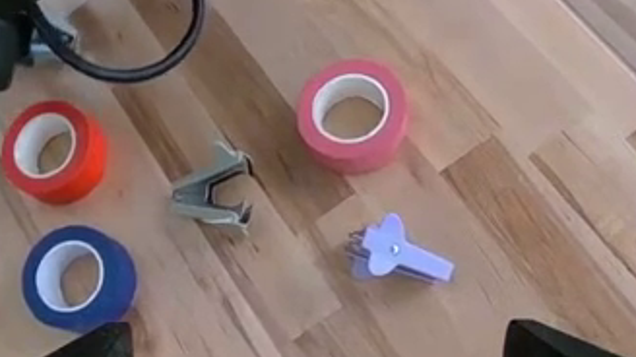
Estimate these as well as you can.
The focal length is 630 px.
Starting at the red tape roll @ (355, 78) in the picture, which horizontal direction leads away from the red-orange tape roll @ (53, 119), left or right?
right
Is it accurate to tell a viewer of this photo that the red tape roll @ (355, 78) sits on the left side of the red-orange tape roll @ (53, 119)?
no
